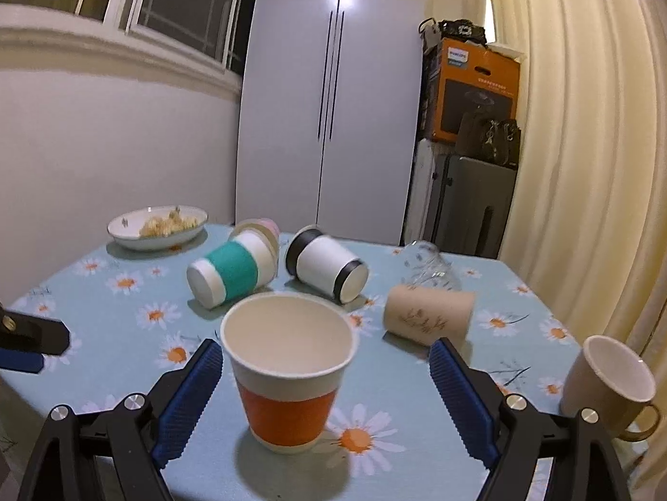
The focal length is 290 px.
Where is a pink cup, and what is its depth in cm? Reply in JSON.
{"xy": [270, 225], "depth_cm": 42.4}
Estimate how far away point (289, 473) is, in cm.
15.4
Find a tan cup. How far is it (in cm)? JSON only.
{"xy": [428, 313], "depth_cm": 26.4}
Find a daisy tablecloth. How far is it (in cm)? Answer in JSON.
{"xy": [112, 325], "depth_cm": 25.9}
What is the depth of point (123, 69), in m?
0.583
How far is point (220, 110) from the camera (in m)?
1.319
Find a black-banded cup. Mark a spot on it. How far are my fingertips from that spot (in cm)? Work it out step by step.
Where the fingertips would meet: pixel (326, 346), depth ≈ 12.9 cm
Black-banded cup: pixel (327, 263), depth ≈ 34.9 cm
Forward = object depth - fingertip depth = 34.9 - 12.9 = 22.0 cm
Right of the fingertips ≈ 0.3 cm
Down from the fingertips ≈ -3.9 cm
Distance = √(forward² + right² + down²) = √(22.0² + 0.3² + (-3.9)²) = 22.3 cm
